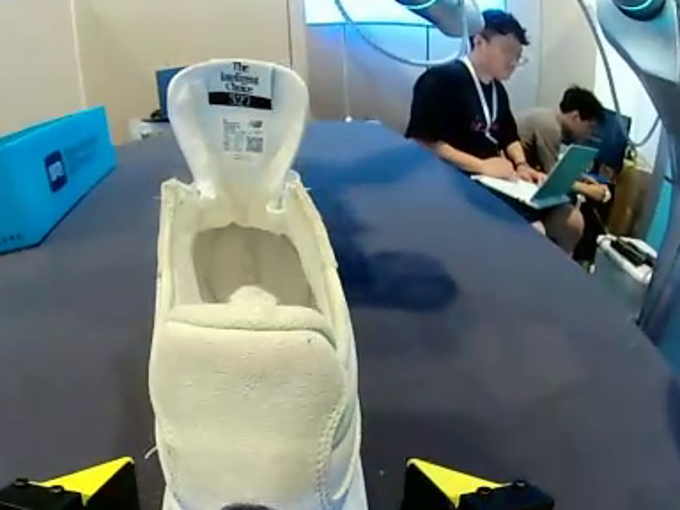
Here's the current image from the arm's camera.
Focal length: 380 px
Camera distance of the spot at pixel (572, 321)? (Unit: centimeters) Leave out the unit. 28.5
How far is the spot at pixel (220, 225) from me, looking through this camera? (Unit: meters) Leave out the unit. 0.189
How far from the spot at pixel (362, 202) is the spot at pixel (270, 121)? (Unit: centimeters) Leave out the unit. 29.4
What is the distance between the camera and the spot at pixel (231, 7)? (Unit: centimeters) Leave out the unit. 189.9
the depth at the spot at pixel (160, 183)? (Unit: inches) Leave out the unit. 21.2
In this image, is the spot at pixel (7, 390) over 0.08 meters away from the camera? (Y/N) Y
